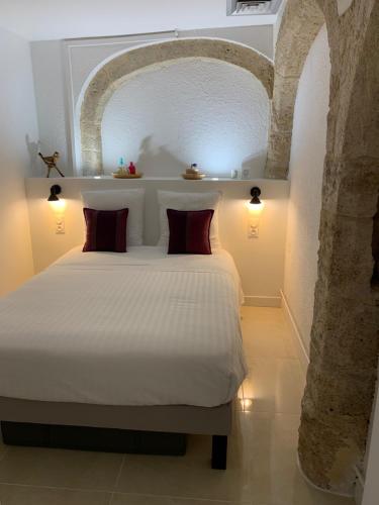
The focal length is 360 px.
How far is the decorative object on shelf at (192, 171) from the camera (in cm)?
352.3
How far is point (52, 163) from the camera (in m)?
3.695
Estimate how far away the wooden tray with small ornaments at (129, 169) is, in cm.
365.6
